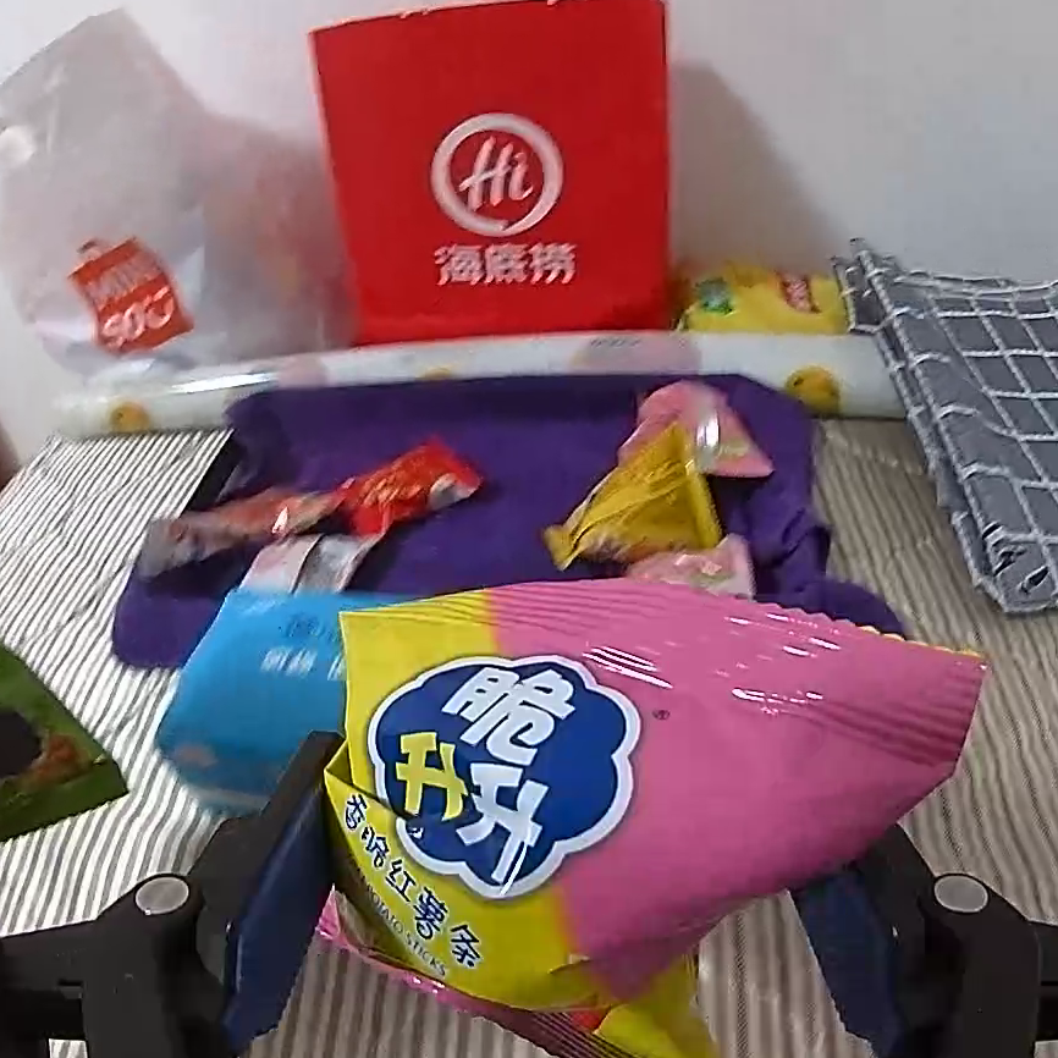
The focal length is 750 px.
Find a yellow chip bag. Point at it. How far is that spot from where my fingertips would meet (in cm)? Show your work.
Where the fingertips would meet: pixel (566, 760), depth ~ 12.9 cm
Yellow chip bag: pixel (656, 505), depth ~ 36.0 cm
Forward = object depth - fingertip depth = 36.0 - 12.9 = 23.1 cm
Right of the fingertips ~ 4.5 cm
Down from the fingertips ~ -6.0 cm
Total distance = sqrt(forward**2 + right**2 + down**2) = sqrt(23.1**2 + 4.5**2 + (-6.0)**2) = 24.3 cm
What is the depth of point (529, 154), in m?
0.434
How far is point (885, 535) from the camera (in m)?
0.403
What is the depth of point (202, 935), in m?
0.068
